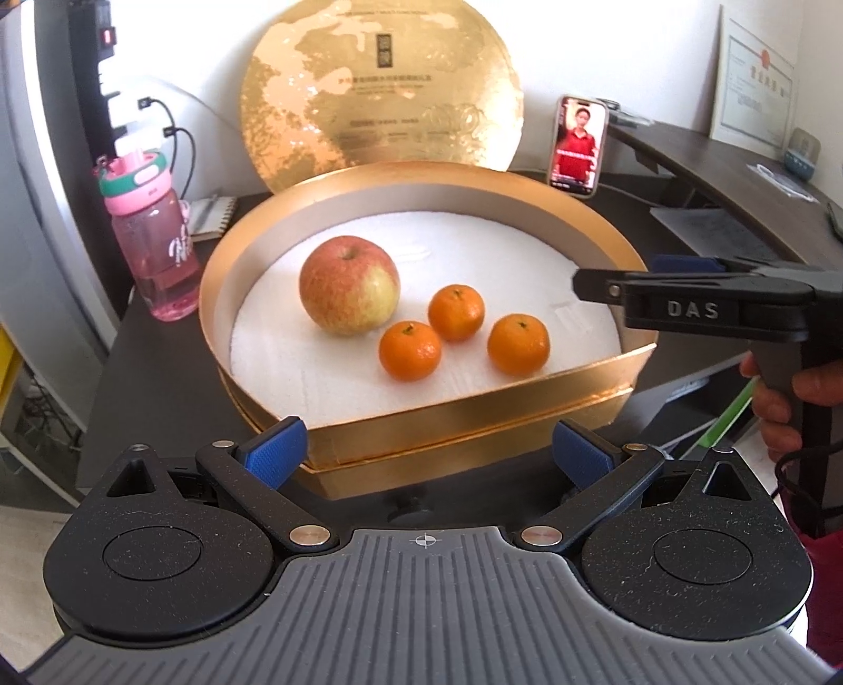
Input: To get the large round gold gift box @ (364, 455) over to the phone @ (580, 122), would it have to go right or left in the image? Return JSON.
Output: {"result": "right"}
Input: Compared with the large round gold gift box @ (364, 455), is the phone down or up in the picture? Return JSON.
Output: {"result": "up"}
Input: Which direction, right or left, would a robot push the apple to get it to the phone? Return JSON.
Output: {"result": "right"}
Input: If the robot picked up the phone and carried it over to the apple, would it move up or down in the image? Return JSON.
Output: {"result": "down"}
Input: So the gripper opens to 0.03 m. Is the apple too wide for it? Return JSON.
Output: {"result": true}
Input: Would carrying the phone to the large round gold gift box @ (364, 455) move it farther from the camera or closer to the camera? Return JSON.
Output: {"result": "closer"}
